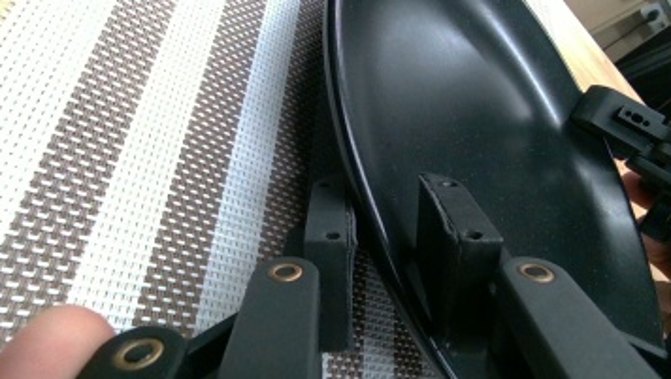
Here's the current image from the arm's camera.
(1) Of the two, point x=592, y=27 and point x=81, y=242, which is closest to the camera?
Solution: point x=81, y=242
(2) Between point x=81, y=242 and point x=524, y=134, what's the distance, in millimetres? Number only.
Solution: 206
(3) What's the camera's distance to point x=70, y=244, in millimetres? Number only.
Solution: 74
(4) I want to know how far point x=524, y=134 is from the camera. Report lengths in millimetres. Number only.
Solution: 214
